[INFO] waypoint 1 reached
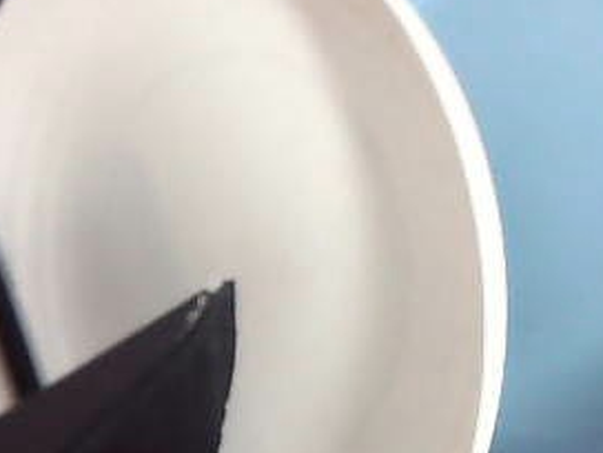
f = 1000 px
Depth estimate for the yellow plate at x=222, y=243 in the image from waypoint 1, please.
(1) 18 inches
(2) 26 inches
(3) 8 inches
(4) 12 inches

4

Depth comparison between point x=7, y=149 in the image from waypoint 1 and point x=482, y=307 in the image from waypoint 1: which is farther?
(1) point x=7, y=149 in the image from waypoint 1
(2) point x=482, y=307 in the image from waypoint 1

1

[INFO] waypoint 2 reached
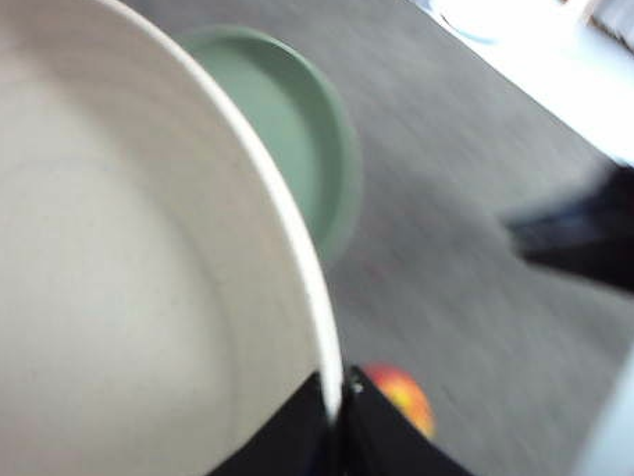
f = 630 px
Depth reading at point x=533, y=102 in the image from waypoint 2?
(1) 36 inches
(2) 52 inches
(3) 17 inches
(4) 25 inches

1

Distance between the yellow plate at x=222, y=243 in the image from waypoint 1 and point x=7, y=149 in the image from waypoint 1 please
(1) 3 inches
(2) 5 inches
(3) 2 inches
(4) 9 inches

1

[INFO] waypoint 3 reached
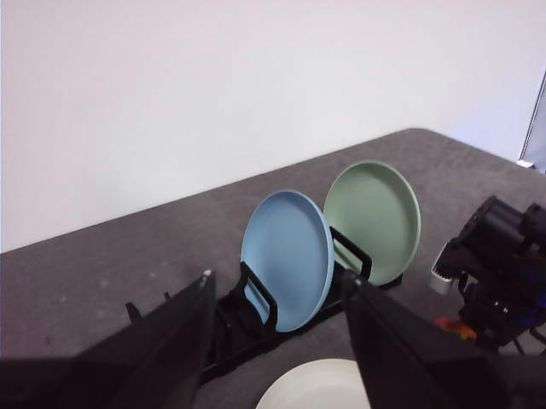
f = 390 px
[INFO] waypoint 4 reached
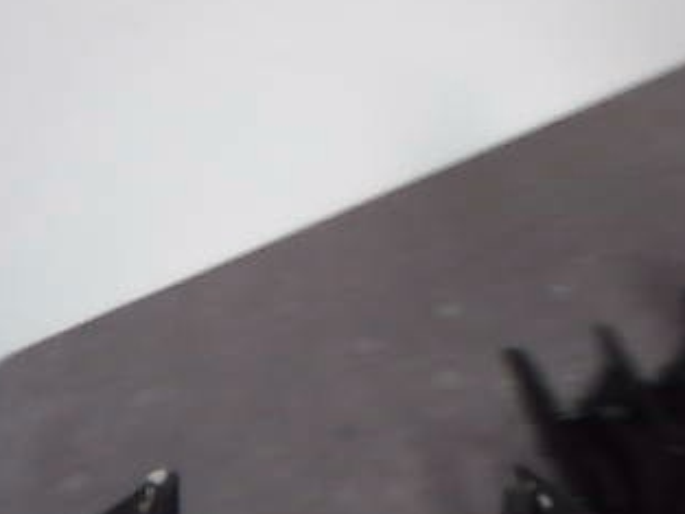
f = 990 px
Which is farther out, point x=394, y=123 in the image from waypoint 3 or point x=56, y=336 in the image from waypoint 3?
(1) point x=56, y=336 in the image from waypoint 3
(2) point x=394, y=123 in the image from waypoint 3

2

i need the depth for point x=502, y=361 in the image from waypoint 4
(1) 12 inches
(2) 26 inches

2

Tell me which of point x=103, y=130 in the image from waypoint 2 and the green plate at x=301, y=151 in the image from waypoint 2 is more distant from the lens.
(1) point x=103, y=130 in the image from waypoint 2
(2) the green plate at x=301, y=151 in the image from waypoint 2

2

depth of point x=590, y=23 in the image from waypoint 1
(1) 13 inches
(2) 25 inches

1

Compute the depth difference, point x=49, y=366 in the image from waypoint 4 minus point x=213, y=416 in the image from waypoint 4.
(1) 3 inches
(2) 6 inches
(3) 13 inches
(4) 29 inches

2

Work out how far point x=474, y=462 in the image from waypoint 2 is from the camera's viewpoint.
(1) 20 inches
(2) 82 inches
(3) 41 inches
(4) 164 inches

1

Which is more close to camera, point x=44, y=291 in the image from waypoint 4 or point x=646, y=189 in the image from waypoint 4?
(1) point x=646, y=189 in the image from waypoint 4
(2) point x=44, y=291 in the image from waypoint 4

1

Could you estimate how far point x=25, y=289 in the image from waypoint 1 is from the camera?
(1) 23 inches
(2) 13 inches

2

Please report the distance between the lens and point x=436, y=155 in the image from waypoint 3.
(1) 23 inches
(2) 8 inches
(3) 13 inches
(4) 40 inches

4

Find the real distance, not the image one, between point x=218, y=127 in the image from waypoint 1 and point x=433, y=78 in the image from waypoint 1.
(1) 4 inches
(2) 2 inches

1

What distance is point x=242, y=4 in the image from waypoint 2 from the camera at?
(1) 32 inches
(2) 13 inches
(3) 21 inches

1

